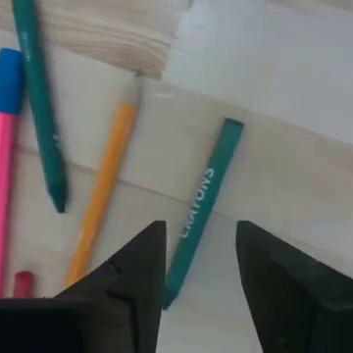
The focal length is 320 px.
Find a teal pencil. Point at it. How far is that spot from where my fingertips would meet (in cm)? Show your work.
Where the fingertips would meet: pixel (202, 233), depth ≈ 10.9 cm
Teal pencil: pixel (202, 200), depth ≈ 13.0 cm
Forward = object depth - fingertip depth = 13.0 - 10.9 = 2.1 cm
Right of the fingertips ≈ 0.2 cm
Down from the fingertips ≈ -1.0 cm
Straight-line distance = sqrt(forward^2 + right^2 + down^2) = sqrt(2.1^2 + 0.2^2 + (-1.0)^2) = 2.3 cm
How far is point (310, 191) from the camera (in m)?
0.128
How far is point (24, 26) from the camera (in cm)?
12.3
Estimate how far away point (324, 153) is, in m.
0.124
